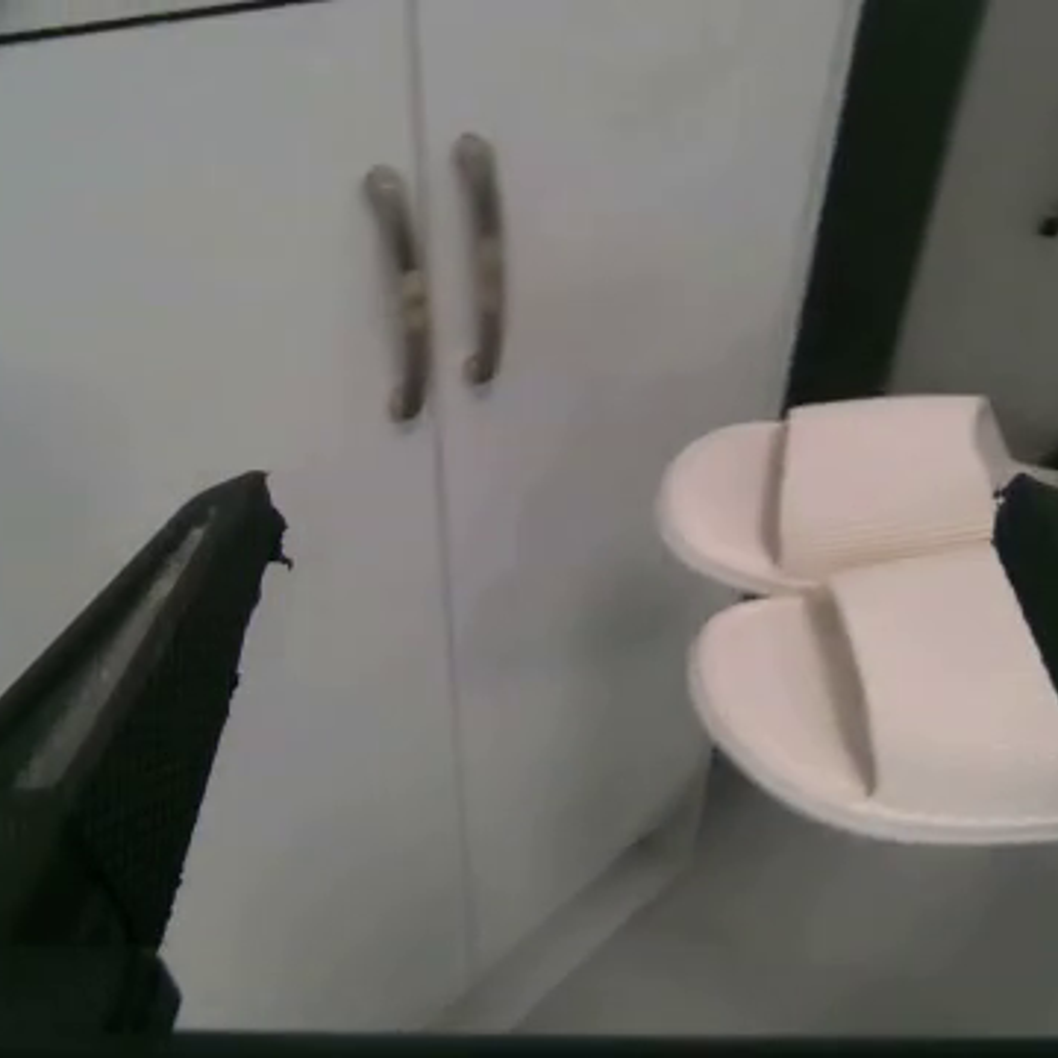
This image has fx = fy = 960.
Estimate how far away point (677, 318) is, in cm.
38.4
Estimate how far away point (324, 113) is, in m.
0.234
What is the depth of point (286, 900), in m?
0.353
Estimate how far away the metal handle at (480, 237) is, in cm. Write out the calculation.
Actual size ≈ 7.3 cm
Edge pixels: (475, 136), (488, 379)
Size in pixels = √((488 − 475)² + (379 − 136)²) = 243 px
Distance = focal length × actual size / size in pixels = 960 × 7.3 / 243 = 28.8 cm
